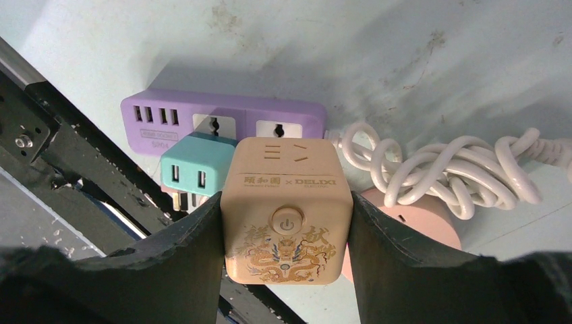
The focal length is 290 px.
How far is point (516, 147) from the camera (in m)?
0.19
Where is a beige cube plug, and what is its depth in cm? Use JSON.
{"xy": [289, 206], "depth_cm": 11.8}
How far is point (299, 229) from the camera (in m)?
0.12
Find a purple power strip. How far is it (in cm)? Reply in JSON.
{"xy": [222, 122], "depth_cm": 21.4}
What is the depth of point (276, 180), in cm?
12.4
